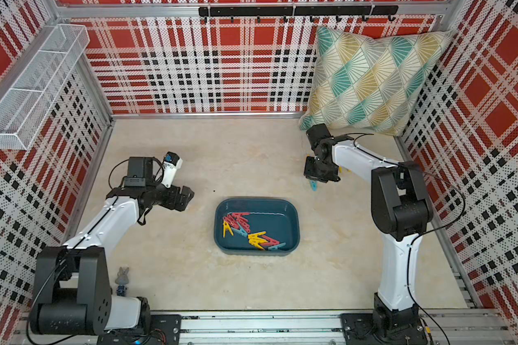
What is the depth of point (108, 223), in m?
0.533
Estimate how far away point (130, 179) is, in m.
0.707
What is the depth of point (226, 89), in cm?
121.4
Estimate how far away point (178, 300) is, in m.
0.805
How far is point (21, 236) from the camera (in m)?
0.784
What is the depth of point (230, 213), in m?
0.951
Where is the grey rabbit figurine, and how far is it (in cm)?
(122, 279), 81.4 cm
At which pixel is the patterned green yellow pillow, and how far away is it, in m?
(363, 84), 0.964 m
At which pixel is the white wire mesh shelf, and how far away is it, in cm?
(17, 119), 70.5 cm
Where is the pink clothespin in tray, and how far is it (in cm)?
(236, 219), 93.4 cm
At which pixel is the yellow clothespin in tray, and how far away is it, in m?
(255, 239), 0.897 m
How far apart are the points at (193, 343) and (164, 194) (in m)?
0.374
